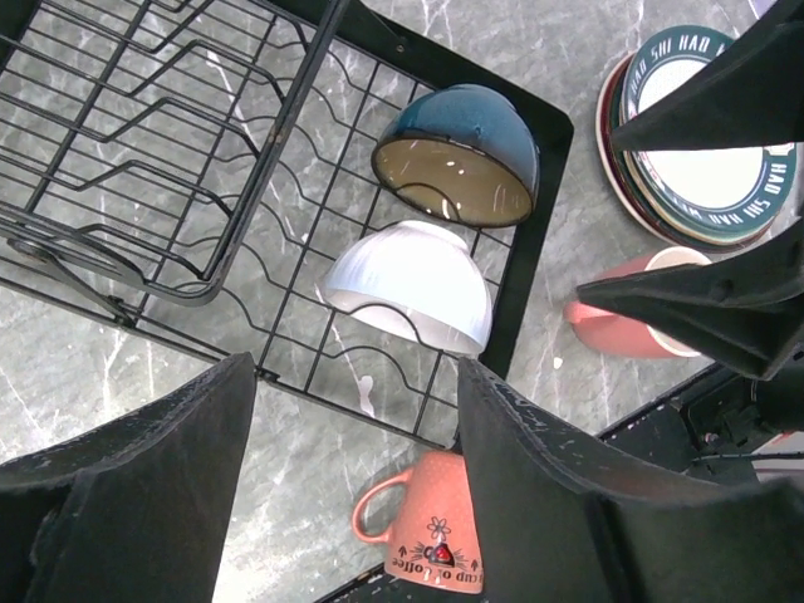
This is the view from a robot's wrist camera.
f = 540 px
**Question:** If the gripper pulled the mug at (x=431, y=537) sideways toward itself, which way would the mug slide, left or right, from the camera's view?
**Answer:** Left

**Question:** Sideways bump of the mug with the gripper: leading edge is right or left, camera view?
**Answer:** Right

